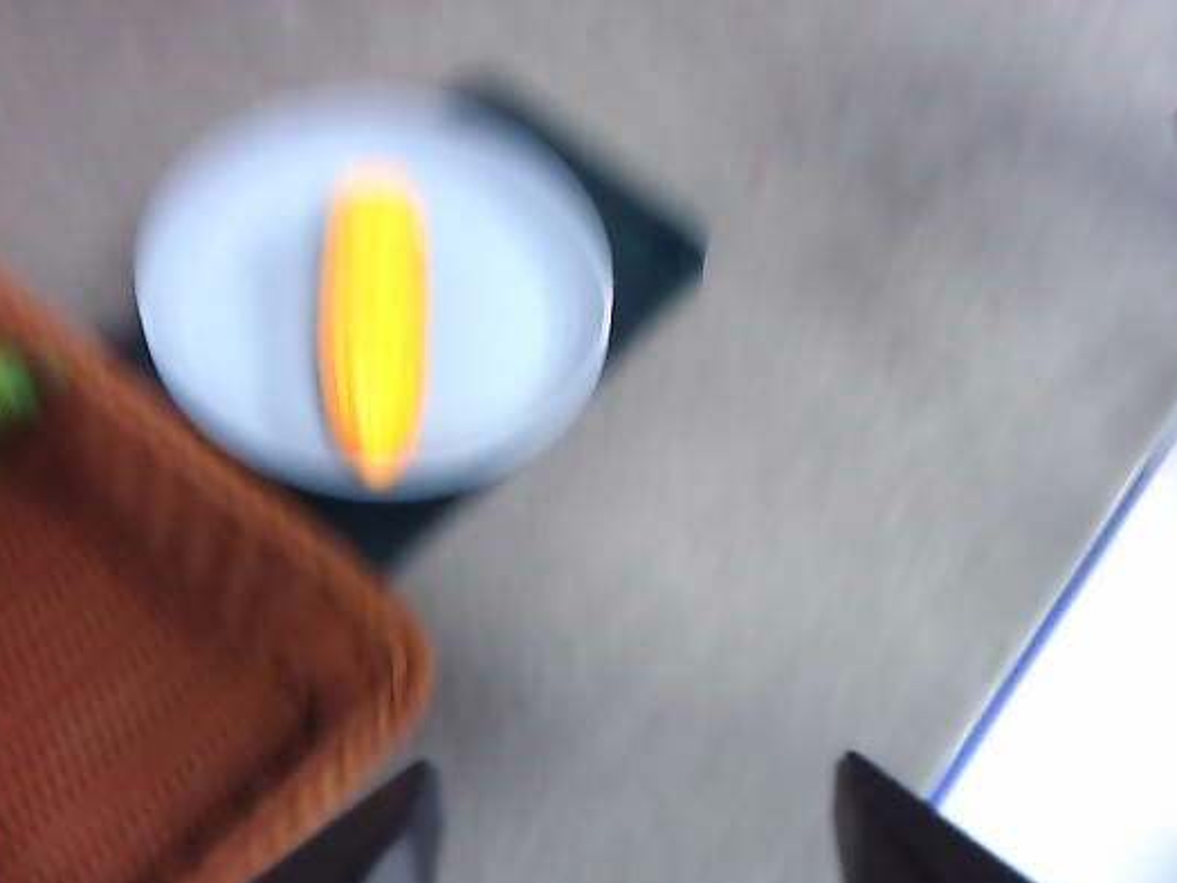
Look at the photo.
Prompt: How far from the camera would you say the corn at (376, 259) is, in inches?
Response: around 18.3 in

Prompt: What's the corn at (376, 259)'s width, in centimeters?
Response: around 4.7 cm

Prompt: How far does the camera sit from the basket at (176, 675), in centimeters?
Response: around 39.1 cm

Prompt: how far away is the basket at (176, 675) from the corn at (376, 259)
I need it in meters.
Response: around 0.202 m

